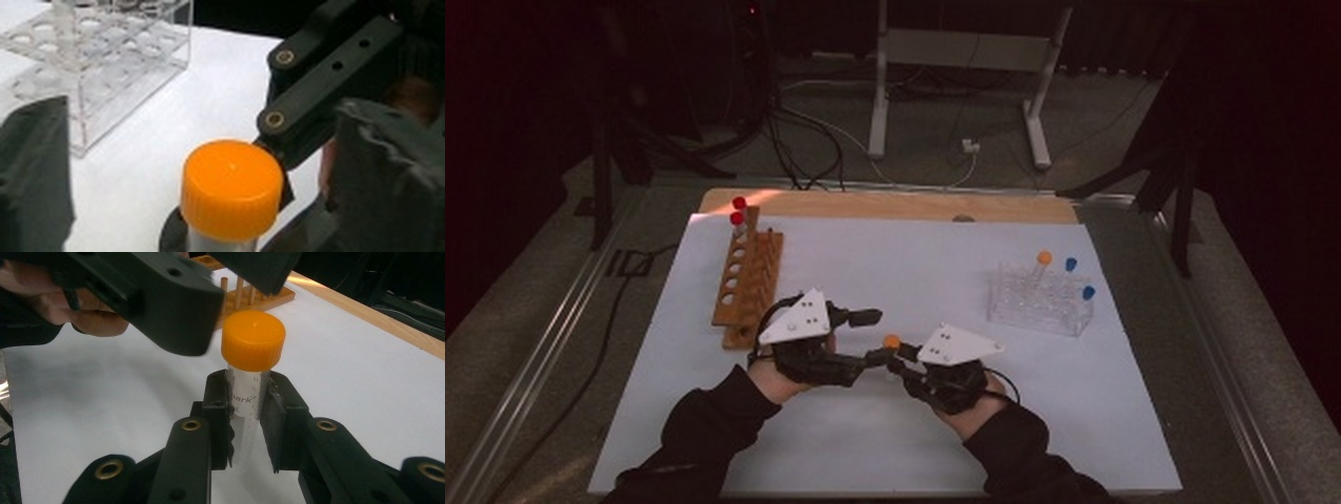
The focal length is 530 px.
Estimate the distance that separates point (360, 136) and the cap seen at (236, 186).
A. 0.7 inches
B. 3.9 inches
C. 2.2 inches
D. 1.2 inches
D
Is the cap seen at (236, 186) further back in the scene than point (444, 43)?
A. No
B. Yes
A
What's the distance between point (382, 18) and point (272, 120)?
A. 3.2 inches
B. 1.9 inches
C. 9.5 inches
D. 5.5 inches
B
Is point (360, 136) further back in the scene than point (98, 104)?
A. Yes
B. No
B
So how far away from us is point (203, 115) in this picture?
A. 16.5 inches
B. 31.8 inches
A
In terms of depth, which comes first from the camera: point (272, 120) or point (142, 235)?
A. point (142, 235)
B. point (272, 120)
B
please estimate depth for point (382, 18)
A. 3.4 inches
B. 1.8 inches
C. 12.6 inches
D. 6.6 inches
D
